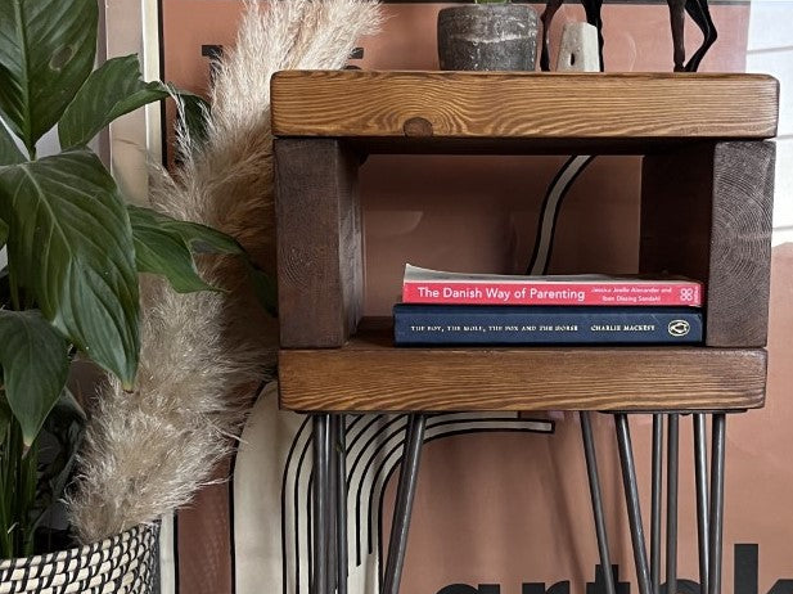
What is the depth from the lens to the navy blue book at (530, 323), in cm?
92.3
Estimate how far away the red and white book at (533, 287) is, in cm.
92.5
